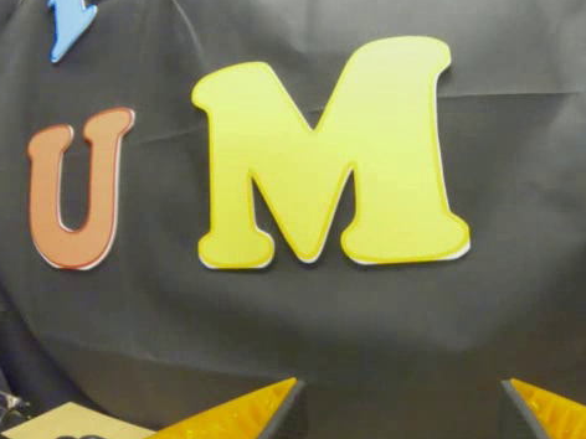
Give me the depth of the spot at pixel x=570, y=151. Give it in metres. It's 0.405 m away.
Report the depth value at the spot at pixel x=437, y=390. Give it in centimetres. The depth is 44.8 cm.
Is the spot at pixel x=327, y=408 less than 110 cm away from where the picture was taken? Yes
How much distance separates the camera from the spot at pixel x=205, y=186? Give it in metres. Estimated at 0.578 m.
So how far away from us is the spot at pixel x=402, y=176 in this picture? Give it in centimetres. Roughly 47.7 cm from the viewpoint.
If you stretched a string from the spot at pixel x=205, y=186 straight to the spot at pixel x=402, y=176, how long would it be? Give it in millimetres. ~284 mm
